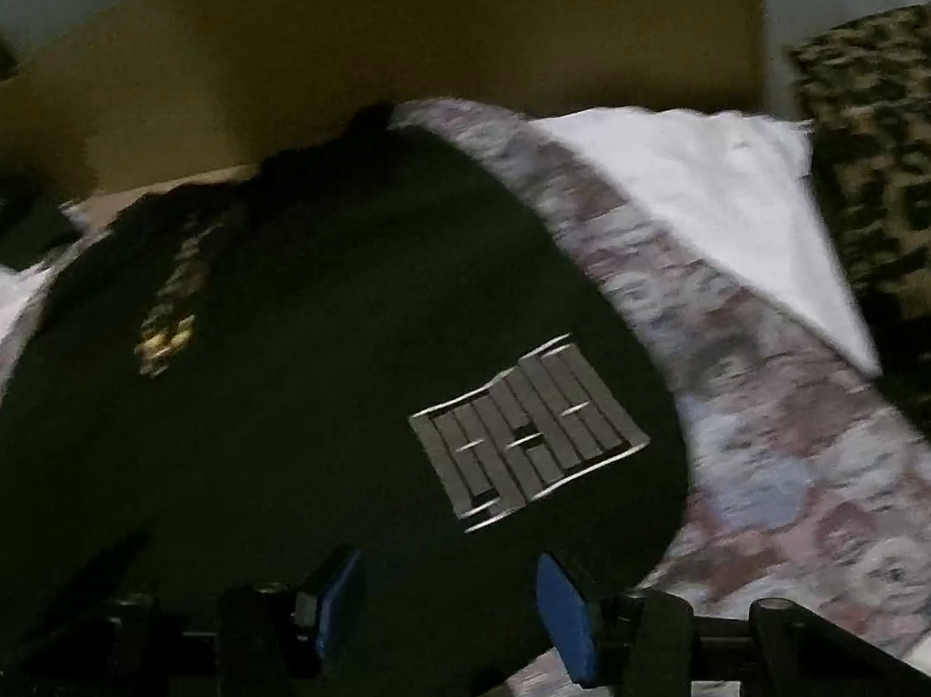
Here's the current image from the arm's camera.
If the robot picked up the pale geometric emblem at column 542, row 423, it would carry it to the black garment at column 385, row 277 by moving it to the left in the frame.
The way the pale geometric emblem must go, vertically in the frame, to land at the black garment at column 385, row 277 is up.
